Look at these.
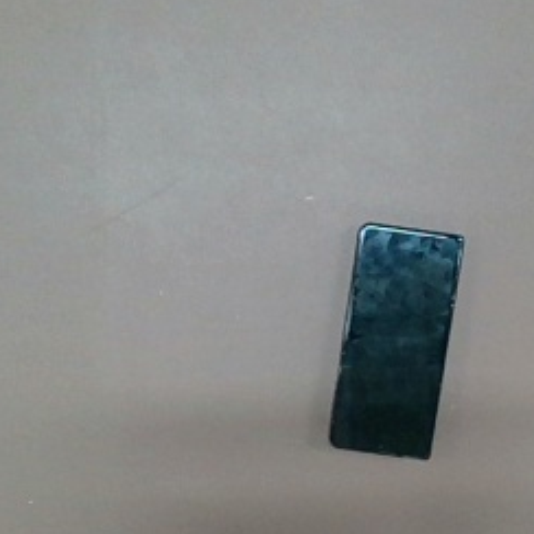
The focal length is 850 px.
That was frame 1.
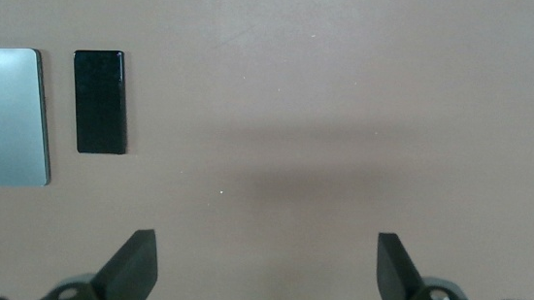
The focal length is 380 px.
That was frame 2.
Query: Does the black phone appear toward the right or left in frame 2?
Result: left
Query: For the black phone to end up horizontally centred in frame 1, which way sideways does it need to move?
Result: left
